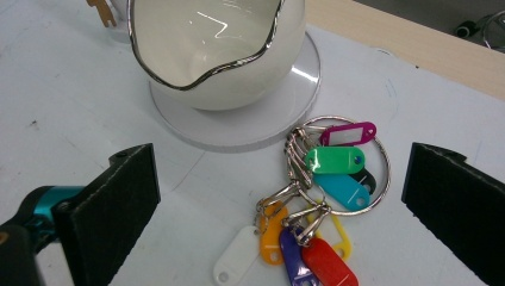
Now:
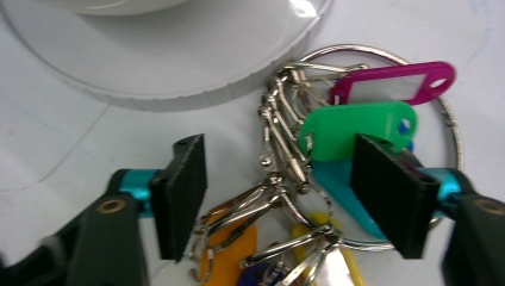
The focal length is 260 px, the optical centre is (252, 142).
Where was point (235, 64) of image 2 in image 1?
[271, 128]
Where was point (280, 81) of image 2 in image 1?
[293, 135]
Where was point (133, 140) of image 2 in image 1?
[220, 168]
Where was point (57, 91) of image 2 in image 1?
[178, 145]
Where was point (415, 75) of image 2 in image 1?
[357, 128]
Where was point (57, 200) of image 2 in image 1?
[181, 200]
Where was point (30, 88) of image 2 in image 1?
[164, 144]
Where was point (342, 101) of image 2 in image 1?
[326, 143]
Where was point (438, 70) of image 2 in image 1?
[368, 125]
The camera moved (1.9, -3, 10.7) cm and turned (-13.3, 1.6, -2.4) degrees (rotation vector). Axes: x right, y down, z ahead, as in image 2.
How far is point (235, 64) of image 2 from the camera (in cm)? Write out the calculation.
In image 1: (271, 128)
Lens distortion: small
Without the rotation = (271, 128) rotated by (13.3, -1.6, 2.4) degrees = (266, 66)
Shift in x = 266 - 235 = 31 px
Pixels from centre = 266 - 252 = 14 px
Depth = (focal length * move right - pixels from centre * move ahead) / shift = (260 * 1.9 - 14 * 10.7) / 31 = (494 - 149.8) / 31 = 344.2 / 31 = 11.1 cm
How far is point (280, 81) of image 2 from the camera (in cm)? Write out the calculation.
In image 1: (293, 135)
Lens distortion: small
Without the rotation = (293, 135) rotated by (13.3, -1.6, 2.4) degrees = (288, 75)
Shift in x = 288 - 280 = 8 px, too small to triangulate
Depth ≈ 11.0 cm
